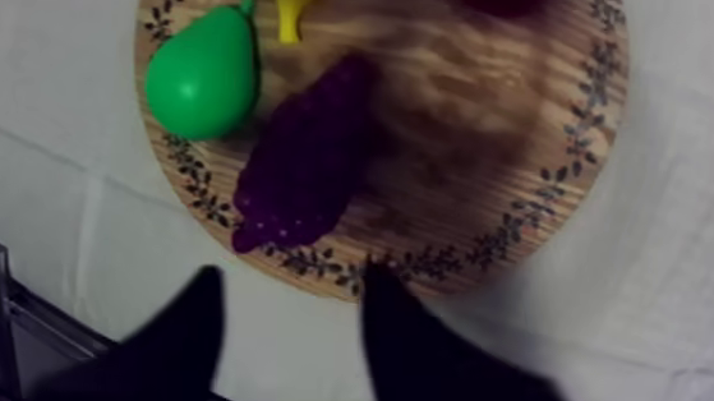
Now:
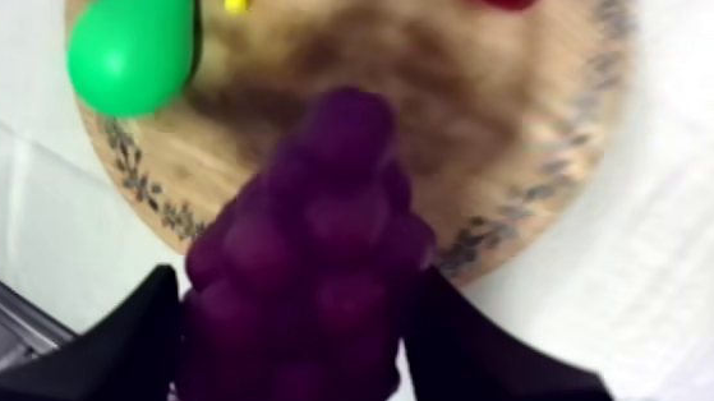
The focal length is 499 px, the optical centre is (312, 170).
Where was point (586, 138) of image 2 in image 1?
[601, 119]
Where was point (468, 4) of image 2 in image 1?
[481, 21]
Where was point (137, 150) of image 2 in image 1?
[206, 172]
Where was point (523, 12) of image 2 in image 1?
[528, 20]
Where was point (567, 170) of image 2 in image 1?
[589, 147]
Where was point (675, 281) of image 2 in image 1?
[699, 247]
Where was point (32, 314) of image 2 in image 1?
[100, 345]
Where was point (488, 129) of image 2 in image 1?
[512, 124]
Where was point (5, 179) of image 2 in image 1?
[76, 215]
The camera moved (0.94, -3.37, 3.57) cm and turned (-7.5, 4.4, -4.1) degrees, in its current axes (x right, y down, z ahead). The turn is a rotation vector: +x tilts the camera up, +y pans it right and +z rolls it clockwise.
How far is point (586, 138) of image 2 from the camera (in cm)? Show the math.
Same point in image 1: (601, 119)
Lens distortion: too large to triangulate
Estimated depth ~ 21.7 cm
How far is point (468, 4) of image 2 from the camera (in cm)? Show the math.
Same point in image 1: (481, 21)
Lens distortion: too large to triangulate
Estimated depth ~ 21.9 cm
